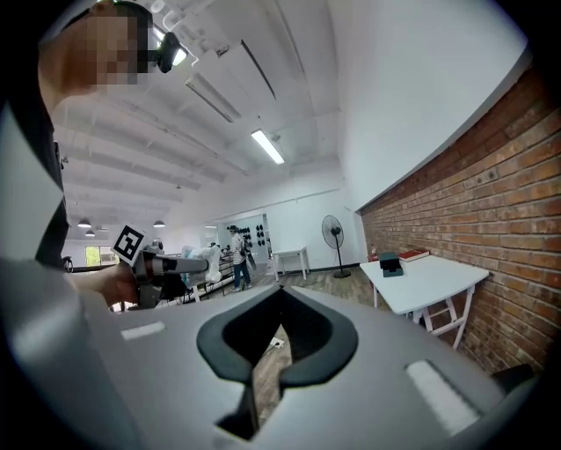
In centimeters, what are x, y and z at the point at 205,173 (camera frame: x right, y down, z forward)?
(-245.8, -165.6, 383.3)

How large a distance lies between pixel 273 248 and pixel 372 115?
3.737m

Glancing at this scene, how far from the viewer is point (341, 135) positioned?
7.327ft

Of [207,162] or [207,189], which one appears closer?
[207,162]

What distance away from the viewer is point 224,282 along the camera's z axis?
10.944ft

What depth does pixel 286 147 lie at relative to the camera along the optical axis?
297.3 centimetres

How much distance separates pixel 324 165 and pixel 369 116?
101.77 inches

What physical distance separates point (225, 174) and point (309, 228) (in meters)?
3.519

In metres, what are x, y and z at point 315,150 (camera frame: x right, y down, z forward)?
(0.904, -1.958, 3.122)

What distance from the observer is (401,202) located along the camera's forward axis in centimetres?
109.6

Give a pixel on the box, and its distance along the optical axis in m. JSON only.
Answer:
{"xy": [389, 262], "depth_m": 0.809}

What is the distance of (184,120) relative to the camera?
177.4 centimetres

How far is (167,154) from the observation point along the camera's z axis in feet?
8.459

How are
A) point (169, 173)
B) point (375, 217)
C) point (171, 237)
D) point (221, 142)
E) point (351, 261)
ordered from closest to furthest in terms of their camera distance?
point (375, 217) < point (221, 142) < point (351, 261) < point (169, 173) < point (171, 237)

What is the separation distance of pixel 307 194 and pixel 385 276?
10.370 feet

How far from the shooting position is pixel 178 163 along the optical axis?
9.713ft

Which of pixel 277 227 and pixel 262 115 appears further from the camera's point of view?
pixel 277 227

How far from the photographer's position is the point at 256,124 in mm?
2264
